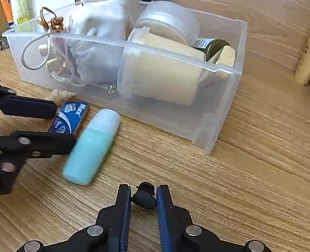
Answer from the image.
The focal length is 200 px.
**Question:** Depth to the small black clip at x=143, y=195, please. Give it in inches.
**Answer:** 4.7 in

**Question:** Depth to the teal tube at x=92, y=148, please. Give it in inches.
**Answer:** 5.7 in

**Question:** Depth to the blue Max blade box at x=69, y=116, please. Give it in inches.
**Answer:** 6.8 in

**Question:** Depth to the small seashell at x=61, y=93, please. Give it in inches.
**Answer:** 7.6 in

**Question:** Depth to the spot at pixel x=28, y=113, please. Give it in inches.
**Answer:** 6.3 in

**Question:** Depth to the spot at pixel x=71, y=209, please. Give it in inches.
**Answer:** 4.8 in

